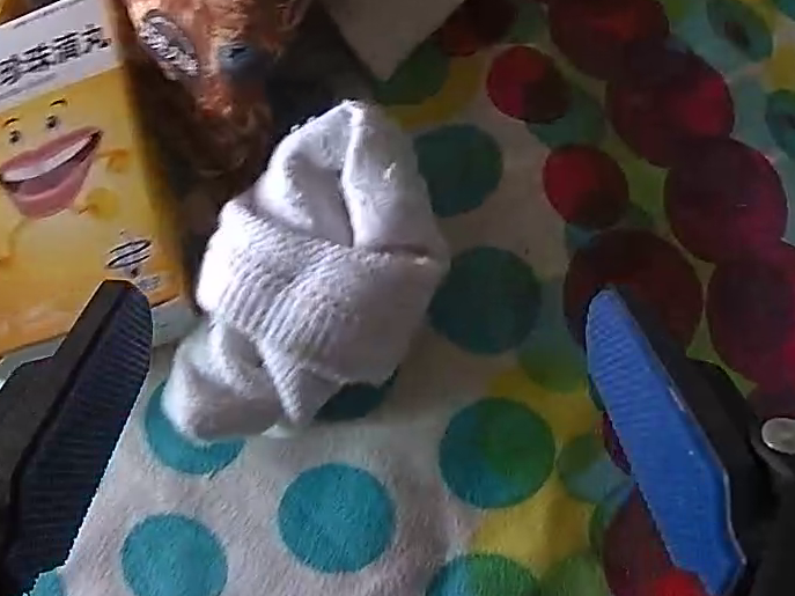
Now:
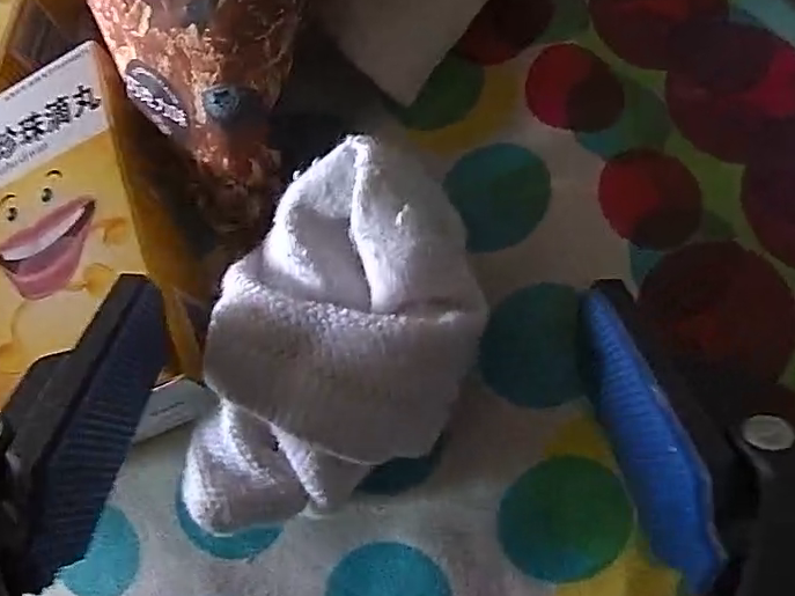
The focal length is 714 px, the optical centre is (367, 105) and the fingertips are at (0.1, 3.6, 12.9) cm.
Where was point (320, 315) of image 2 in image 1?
[315, 248]
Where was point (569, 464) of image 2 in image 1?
[502, 404]
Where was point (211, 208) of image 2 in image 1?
[199, 154]
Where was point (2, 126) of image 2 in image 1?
[8, 54]
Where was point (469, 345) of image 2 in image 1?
[431, 290]
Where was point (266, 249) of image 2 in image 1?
[260, 190]
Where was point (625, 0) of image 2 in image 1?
[579, 15]
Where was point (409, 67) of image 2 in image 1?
[390, 48]
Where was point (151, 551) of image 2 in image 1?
[118, 464]
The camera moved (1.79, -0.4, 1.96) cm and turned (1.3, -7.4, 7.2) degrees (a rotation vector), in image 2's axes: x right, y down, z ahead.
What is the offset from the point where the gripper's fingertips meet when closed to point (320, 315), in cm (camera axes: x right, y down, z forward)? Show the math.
Same point in image 1: (315, 248)
Lens distortion: small
Corrected for the turn = (315, 248) rotated by (-1.3, 7.4, -7.2) degrees = (427, 265)
Disparity in x = 427 - 320 = 107 px
Pixels from centre = 427 - 367 = 60 px
Depth = (focal length * move right - pixels from centre * move ahead) / disparity = (714 * 1.79 - 60 * 1.96) / 107 = (1278.06 - 117.6) / 107 = 1160.46 / 107 = 10.8 cm
Right of the camera = (x - centre x) * depth / focal length = (320 - 367) * 10.8 / 714 = -0.7 cm
Down from the camera = (y - centre y) * depth / focal length = (315 - 105) * 10.8 / 714 = 3.2 cm
Offset = (right, down, depth) - fingertips = (-0.7, 3.2, 10.8) - (0.1, 3.6, 12.9) = (-0.8, -0.4, -2.1) cm
If I closed now, would that point be between the fingertips? yes
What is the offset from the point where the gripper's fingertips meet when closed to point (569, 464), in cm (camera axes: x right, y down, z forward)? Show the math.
Same point in image 1: (502, 404)
Lens distortion: too large to triangulate
Depth: about 11.7 cm
Right of the camera: about 3.8 cm
Down from the camera: about 6.7 cm
Offset = (right, down, depth) - fingertips = (3.8, 6.7, 11.7) - (0.1, 3.6, 12.9) = (3.7, 3.1, -1.2) cm
If I closed now, would that point be between the fingertips? no
